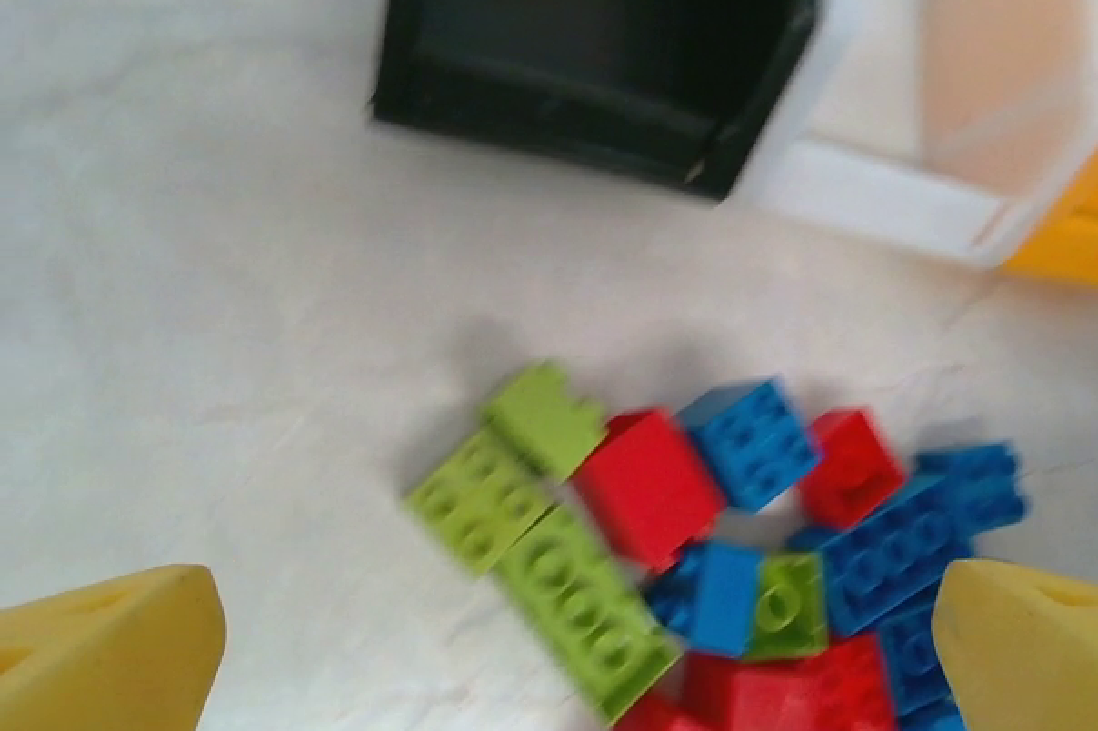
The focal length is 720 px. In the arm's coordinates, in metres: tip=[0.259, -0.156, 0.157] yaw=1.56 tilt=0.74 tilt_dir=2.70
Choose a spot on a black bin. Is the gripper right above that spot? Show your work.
Black bin: pixel (600, 37)
Where the gripper would land: (414, 532)
Offset right in the picture: about 0.061 m
Offset up in the picture: about 0.180 m
Picture right, in the arm's axes = (cos(yaw), sin(yaw)) = (cos(1.56), sin(1.56)) = (0.011, 1.000)
Picture up, in the arm's axes = (-sin(yaw), cos(yaw)) = (-1.000, 0.011)
Move = offset right * picture right + offset up * picture up = 0.061 * (0.011, 1.000) + 0.180 * (-1.000, 0.011) = (-0.179, 0.063) m
Target = tip + move = (0.259, -0.156) + (-0.179, 0.063) = (0.080, -0.093) m
Length of the move = sqrt((-0.179)^2 + 0.063^2) = 0.190 m
Lined up (within 0.02 m)? 0.190 >= 0.02, so no
